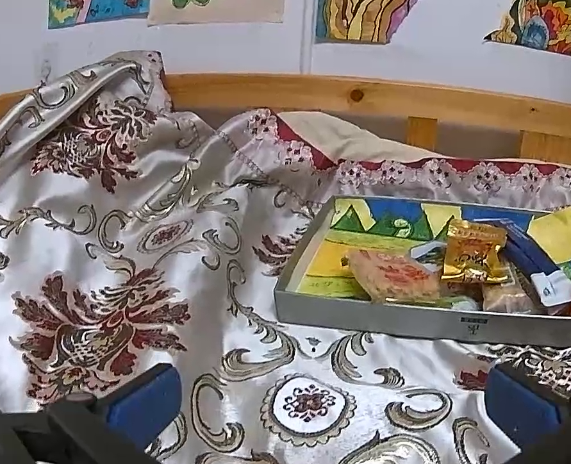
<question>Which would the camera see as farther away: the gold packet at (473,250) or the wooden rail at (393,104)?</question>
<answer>the wooden rail</answer>
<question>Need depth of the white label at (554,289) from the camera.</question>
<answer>37 cm</answer>
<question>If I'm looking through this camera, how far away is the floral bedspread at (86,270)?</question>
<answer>44 cm</answer>
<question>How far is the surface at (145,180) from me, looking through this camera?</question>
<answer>59 cm</answer>
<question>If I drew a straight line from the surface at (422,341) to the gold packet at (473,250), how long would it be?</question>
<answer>10 cm</answer>
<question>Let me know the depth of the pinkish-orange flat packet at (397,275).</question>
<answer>43 cm</answer>
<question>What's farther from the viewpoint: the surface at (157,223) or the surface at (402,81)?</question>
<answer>the surface at (402,81)</answer>
